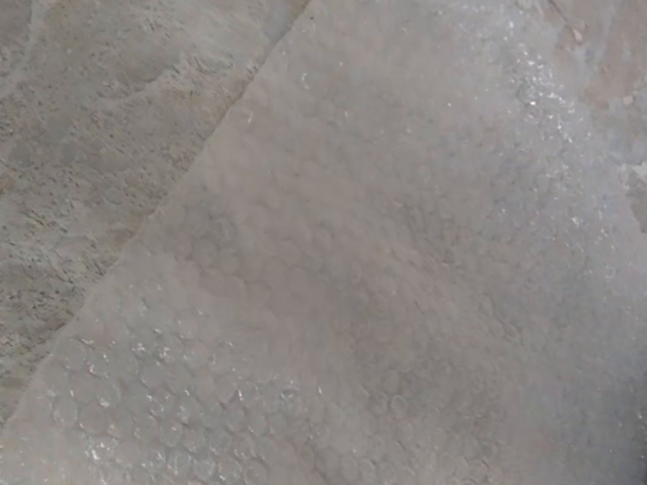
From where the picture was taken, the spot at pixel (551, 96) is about 38.7 cm away.
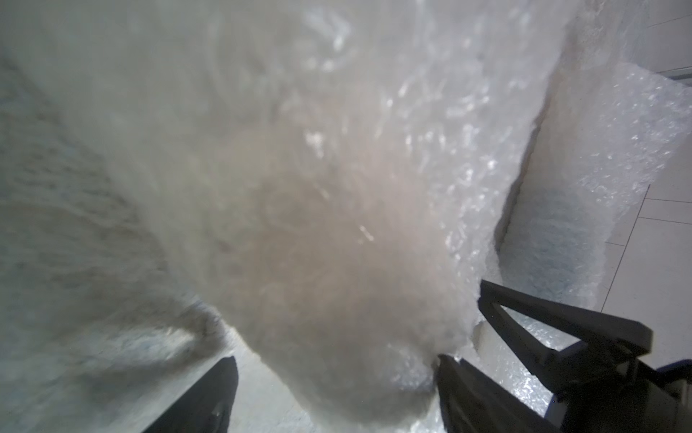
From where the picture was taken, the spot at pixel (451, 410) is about 8.0 cm away.
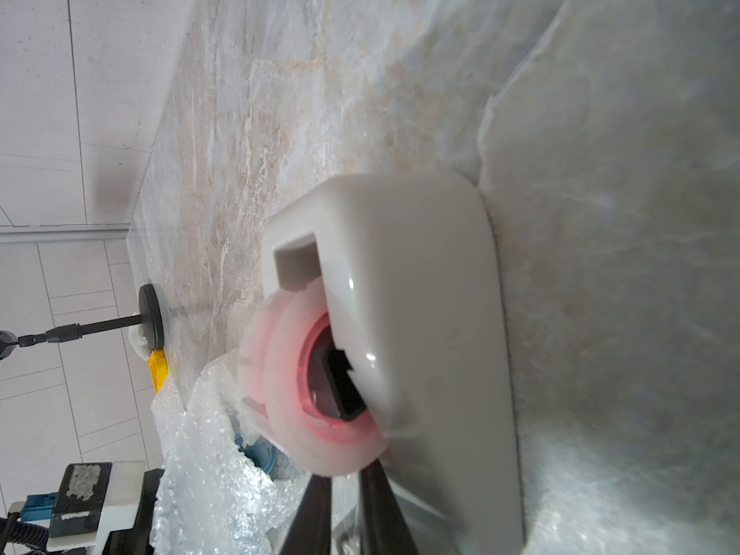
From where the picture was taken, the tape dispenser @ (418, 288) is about 7.7 cm away.
